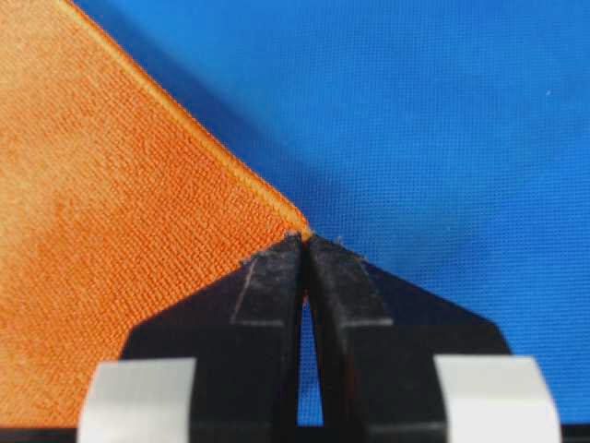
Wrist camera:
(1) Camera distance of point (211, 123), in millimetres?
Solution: 217 millimeters
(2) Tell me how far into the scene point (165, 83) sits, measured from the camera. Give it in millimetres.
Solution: 224 millimeters
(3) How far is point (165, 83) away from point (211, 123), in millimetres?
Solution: 25 millimeters
